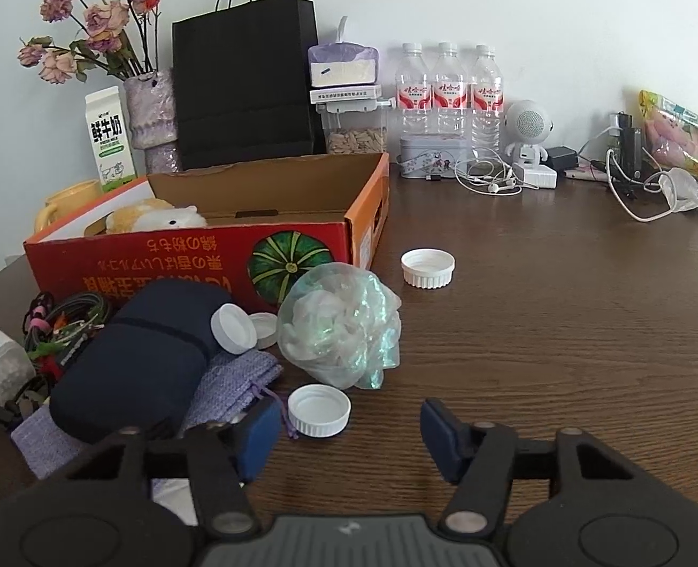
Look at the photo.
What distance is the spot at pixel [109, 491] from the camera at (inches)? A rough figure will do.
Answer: About 2 in
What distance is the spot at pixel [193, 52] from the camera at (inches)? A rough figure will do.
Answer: About 23 in
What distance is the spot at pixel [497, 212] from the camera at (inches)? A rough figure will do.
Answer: About 18 in
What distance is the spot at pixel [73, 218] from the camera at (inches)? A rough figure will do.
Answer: About 14 in
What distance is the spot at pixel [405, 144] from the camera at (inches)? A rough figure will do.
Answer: About 23 in
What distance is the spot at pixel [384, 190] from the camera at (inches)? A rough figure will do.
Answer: About 15 in
